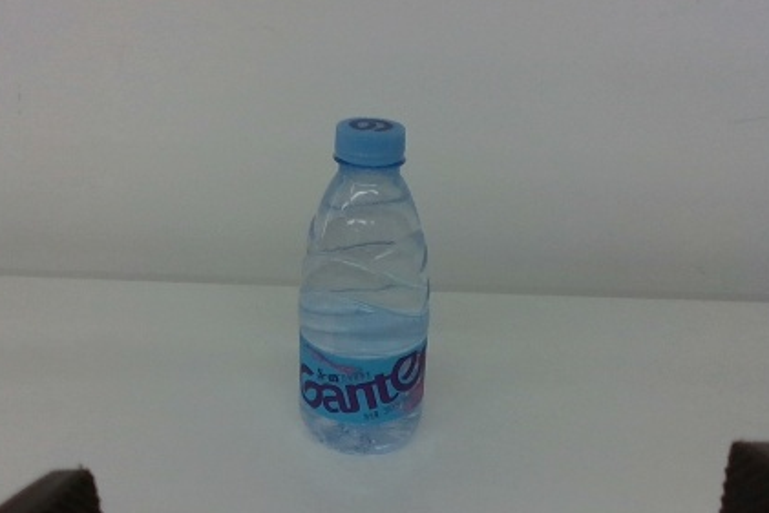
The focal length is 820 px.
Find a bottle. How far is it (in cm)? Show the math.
Pixel: (366, 267)
Opposite edges: (302, 285), (428, 285)
Size in pixels = 428 - 302 = 126 px
Physical size ~ 6.2 cm
Depth = focal length * physical size / size in pixels = 820 * 6.2 / 126 = 40.3 cm
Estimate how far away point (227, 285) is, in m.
0.62
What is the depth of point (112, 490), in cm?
40.2
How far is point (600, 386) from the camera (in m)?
0.52
